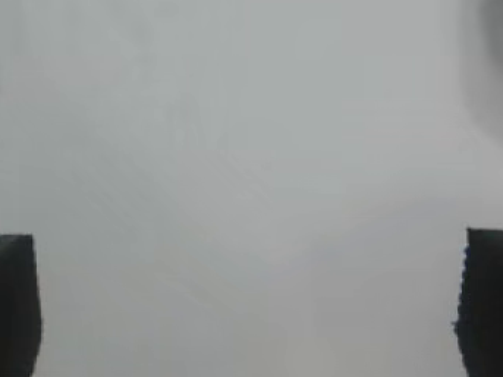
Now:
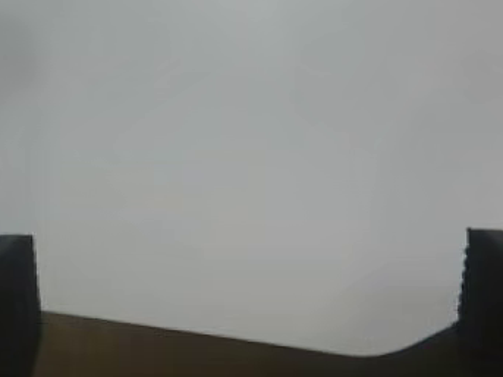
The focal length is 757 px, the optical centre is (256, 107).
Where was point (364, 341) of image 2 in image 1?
out of view
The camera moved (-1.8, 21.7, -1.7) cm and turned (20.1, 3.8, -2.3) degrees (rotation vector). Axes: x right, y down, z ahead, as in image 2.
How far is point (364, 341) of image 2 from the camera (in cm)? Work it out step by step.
Same point in image 1: out of view, so can't triangulate
Estimated depth ~ 29.4 cm
